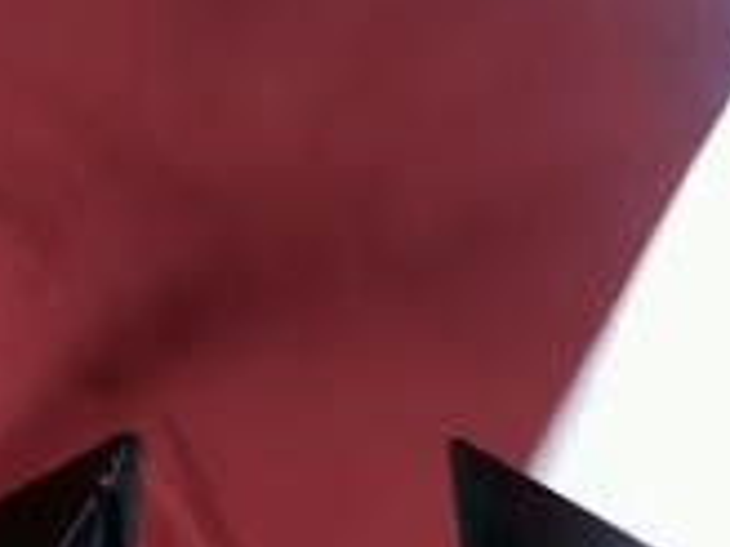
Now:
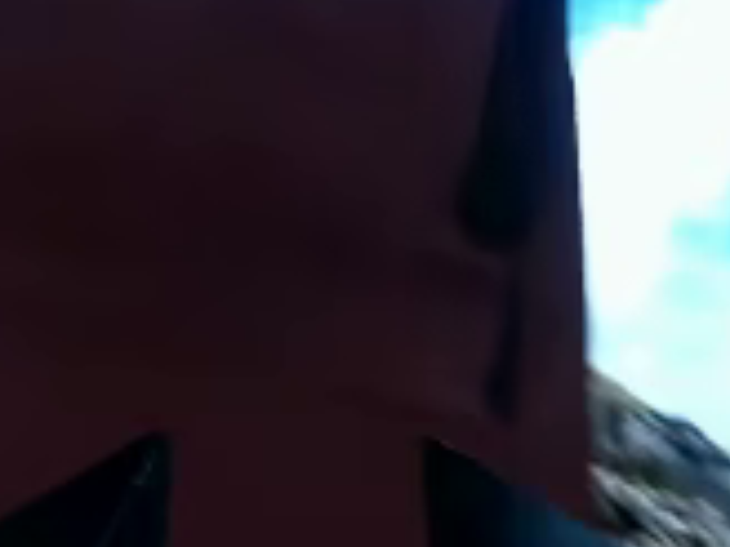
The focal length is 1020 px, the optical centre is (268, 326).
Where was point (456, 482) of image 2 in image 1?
on the gripper
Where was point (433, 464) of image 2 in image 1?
on the gripper
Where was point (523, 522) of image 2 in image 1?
on the gripper
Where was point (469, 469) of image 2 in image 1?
on the gripper
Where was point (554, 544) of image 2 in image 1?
on the gripper
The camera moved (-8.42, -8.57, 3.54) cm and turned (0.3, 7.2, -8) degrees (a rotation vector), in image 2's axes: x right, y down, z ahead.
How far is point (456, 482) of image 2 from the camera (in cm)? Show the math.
In image 1: it moves with the camera, so can't triangulate
Depth ≈ 14.3 cm
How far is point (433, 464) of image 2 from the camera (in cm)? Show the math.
In image 1: it moves with the camera, so can't triangulate
Depth ≈ 15.5 cm
